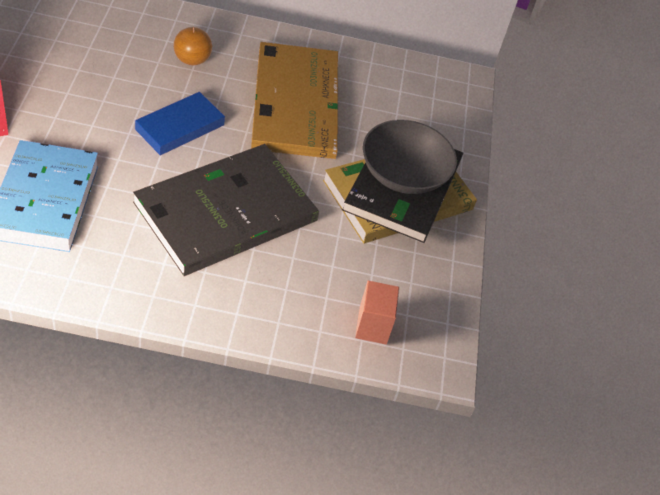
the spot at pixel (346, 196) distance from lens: 5 feet
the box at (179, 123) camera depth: 5 feet
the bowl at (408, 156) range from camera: 5 feet
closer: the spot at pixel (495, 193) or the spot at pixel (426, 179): the spot at pixel (426, 179)
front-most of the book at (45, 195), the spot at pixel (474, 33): the book at (45, 195)
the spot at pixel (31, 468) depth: 7 feet
